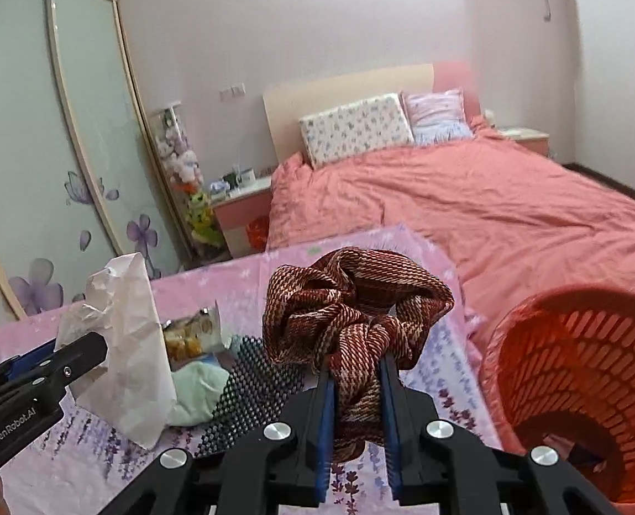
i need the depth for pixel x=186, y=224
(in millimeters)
It's 2479 millimeters away.
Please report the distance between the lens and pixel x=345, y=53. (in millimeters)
2033 millimeters or so.
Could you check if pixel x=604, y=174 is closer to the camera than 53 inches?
no
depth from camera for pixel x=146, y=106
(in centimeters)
Roughly 209.5 centimeters from the viewpoint.
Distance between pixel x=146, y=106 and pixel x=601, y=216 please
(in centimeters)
Around 270.5 centimeters.
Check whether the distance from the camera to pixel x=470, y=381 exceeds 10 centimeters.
yes
